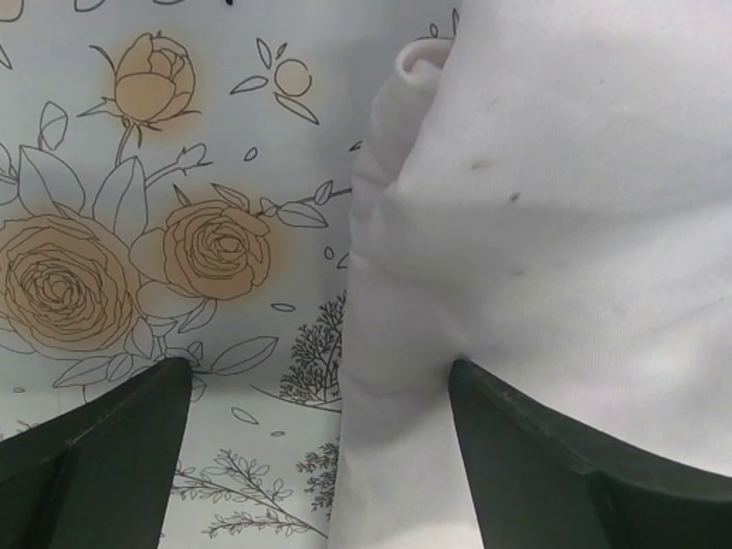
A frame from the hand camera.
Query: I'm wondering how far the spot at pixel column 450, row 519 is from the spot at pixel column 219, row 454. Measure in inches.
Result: about 2.8in
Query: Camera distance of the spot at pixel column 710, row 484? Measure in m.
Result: about 0.071m
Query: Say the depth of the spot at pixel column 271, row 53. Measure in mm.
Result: about 117mm
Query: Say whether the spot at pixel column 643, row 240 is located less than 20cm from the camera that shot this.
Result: yes
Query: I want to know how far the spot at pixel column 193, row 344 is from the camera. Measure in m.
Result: about 0.144m
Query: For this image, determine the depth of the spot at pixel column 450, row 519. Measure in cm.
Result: about 16.6cm
